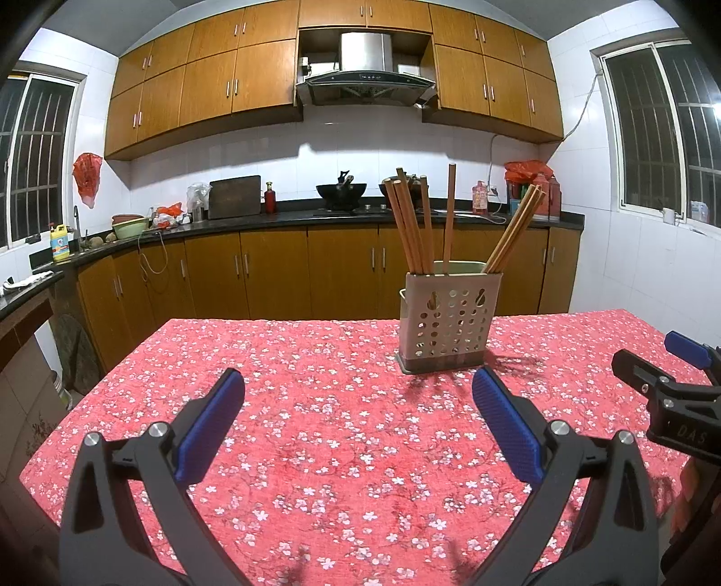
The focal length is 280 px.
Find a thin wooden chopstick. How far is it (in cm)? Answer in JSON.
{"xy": [389, 184], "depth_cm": 24.7}
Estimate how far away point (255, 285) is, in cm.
150.0
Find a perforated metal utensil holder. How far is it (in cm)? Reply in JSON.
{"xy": [446, 312], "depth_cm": 34.4}
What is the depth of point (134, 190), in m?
1.716
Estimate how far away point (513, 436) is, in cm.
7.3
